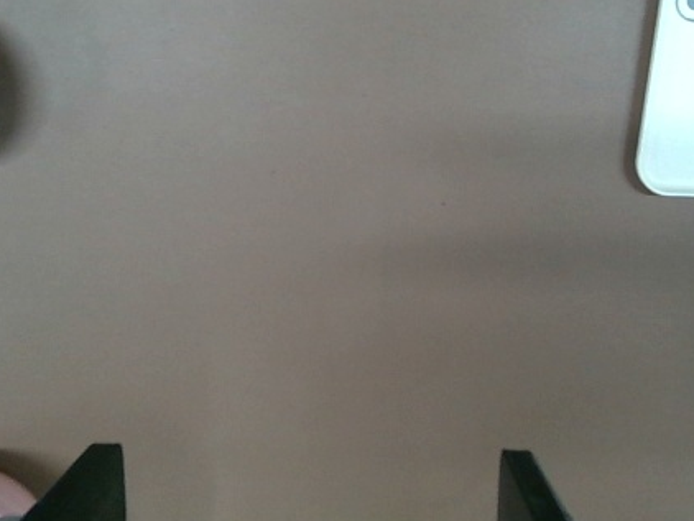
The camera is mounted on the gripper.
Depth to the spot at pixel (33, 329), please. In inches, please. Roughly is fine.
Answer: Approximately 24 in
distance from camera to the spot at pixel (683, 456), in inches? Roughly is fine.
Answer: Approximately 26 in
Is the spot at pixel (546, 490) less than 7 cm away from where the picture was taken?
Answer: Nope
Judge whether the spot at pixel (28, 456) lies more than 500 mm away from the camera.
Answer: Yep
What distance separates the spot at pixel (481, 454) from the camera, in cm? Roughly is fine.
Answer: Approximately 66 cm
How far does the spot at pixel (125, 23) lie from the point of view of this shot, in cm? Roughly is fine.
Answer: Approximately 53 cm
